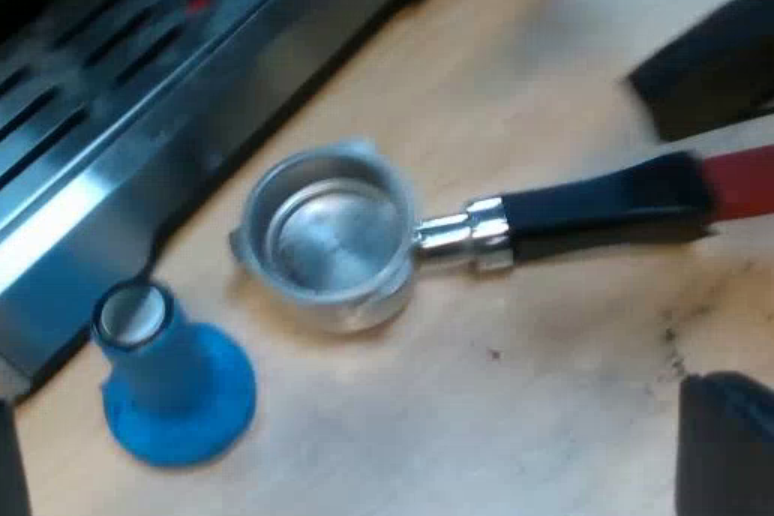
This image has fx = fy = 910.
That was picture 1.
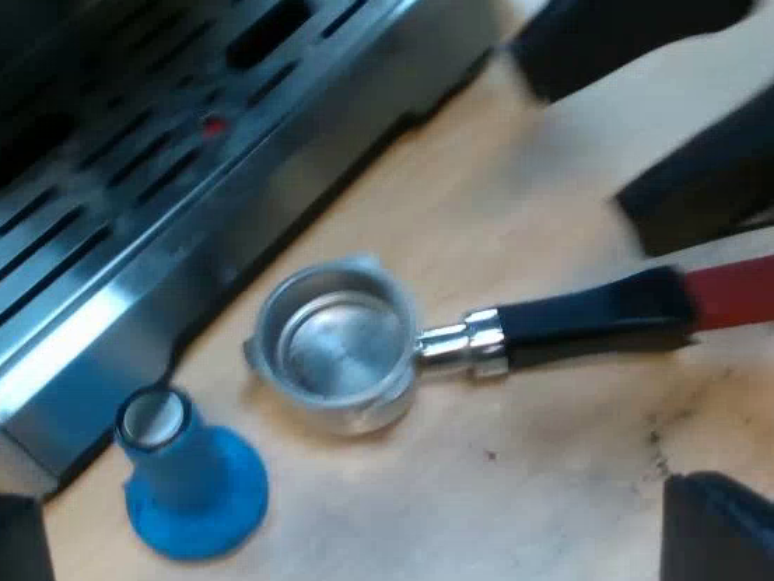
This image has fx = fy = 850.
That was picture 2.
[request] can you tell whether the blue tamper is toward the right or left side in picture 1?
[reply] Left.
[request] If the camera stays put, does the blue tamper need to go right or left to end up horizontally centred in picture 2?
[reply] Right.
